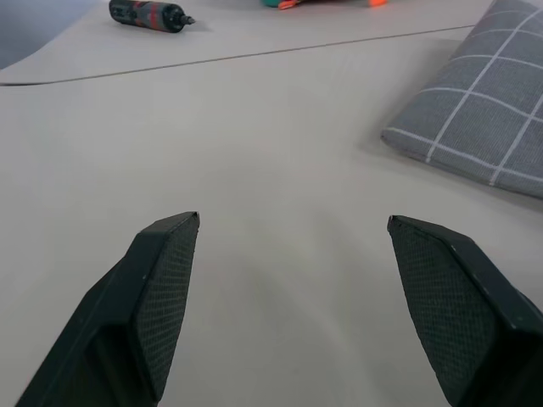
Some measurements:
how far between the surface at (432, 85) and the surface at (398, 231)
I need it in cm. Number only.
16.3
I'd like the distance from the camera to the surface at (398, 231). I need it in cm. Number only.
9.9
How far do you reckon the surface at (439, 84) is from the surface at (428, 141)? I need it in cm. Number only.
5.0
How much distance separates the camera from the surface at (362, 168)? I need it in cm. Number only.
19.7
